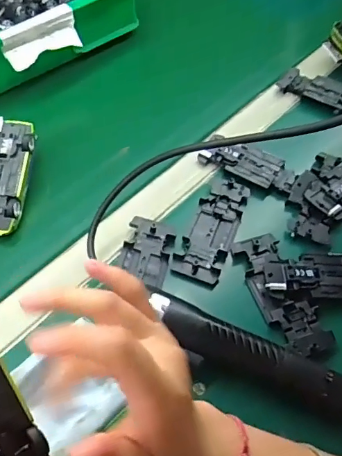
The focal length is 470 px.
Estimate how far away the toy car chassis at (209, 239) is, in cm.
48.5
